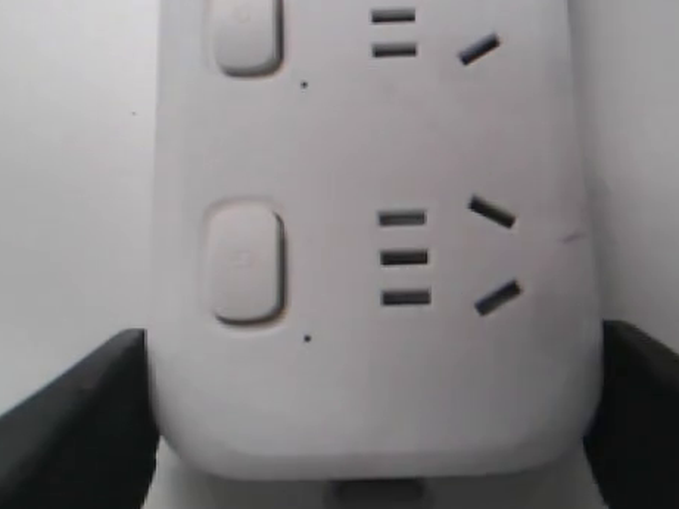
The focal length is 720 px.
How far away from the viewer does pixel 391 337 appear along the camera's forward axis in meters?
0.110

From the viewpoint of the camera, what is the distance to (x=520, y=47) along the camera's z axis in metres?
0.118

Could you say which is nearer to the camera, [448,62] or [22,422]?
[22,422]

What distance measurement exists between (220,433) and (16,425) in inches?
1.15

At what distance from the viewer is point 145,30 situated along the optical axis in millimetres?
155

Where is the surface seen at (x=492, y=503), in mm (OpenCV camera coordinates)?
(28, 45, 134)

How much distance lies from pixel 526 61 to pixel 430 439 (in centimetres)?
6.2

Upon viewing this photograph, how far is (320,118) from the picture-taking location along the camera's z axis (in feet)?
0.386

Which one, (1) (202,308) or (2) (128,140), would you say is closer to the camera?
(1) (202,308)

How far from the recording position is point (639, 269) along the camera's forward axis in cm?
14.0

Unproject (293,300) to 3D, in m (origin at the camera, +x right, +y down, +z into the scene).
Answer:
(-0.007, 0.007, 0.112)

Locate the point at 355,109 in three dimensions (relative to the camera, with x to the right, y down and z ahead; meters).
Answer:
(0.003, -0.024, 0.118)

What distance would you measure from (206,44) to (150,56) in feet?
0.121

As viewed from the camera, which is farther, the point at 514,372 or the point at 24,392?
the point at 24,392

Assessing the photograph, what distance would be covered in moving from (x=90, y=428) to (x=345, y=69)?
6.7 cm

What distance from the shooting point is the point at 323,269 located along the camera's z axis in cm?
11.2

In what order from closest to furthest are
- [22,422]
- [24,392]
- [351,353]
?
[22,422], [351,353], [24,392]

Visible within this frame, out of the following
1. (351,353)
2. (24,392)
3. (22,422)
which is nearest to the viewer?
(22,422)

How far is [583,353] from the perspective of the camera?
10.8 cm

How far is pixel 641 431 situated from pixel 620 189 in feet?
0.240

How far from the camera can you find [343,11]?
0.120 meters

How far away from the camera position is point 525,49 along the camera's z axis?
0.388 ft

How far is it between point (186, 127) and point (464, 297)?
5.3cm
